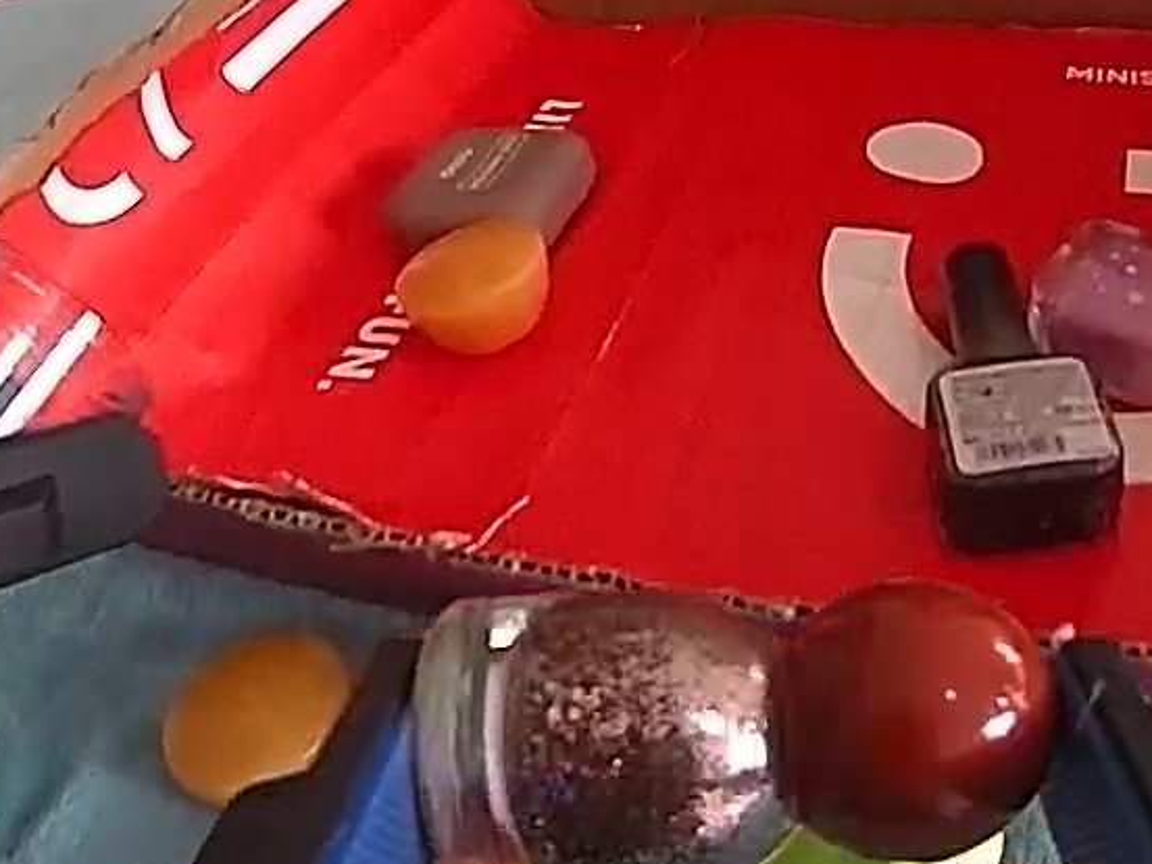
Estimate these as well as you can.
To push the dark red ball cap at (919, 715) out of the shot without it ever being centred, should the camera turn left or right?
Left.
If the dark red ball cap at (919, 715) were perfectly sharp in this shot, would any blur on the pink nail polish bottle at (1138, 311) come from it being behind the focus or in front of the focus?
Behind the focus.
After a 90-degree clockwise rotation of the image, is the dark red ball cap at (919, 715) positioned above or below the pink nail polish bottle at (1138, 311)?
Above.
Suppose we store range-from-camera for the pink nail polish bottle at (1138, 311) and the dark red ball cap at (919, 715). Which gets the maximum of the two ranges, the dark red ball cap at (919, 715) or the pink nail polish bottle at (1138, 311)?
The pink nail polish bottle.
